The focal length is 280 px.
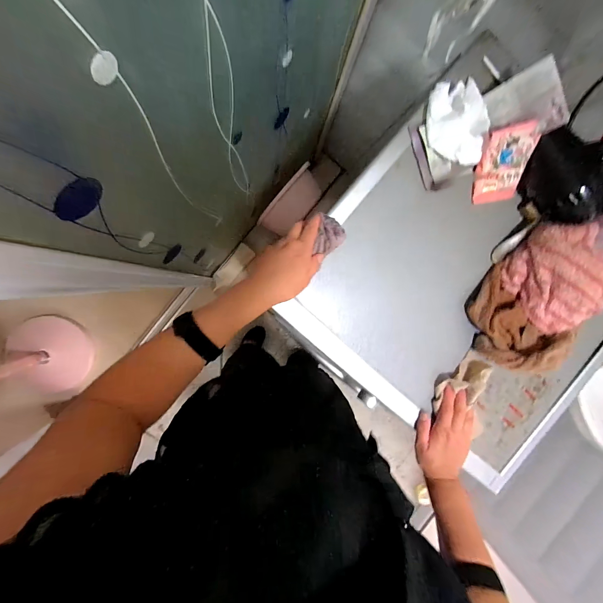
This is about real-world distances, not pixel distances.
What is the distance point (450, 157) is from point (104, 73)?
1.441 feet

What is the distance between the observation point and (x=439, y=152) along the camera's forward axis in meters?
0.42

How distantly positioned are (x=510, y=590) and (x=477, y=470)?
859 mm

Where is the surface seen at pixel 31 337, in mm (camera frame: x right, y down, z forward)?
(-1048, 138, 1090)

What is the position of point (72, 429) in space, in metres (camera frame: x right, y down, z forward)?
(-0.200, 0.112, 0.246)

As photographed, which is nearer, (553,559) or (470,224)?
(470,224)

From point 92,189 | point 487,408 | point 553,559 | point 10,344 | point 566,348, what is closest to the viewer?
point 92,189

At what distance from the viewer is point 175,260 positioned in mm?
682

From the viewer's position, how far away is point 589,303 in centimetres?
42.2

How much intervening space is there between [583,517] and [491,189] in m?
1.06

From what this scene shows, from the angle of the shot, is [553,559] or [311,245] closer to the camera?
[311,245]

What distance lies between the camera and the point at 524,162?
1.388ft

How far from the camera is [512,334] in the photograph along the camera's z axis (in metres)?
0.45

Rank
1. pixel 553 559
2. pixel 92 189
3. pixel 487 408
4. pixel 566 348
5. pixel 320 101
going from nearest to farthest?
pixel 92 189, pixel 566 348, pixel 487 408, pixel 320 101, pixel 553 559

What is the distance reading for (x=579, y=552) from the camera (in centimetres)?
84.3

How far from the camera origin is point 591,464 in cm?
82.3

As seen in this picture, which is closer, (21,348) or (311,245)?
(311,245)

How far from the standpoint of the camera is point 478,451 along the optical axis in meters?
0.53

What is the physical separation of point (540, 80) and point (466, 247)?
236 mm

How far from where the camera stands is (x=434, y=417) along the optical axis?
0.49m

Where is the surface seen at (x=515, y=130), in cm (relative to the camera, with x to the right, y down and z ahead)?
(30.8, -24.6, 40.3)

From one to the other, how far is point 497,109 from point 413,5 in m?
0.54

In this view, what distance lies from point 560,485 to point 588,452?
5.90 inches
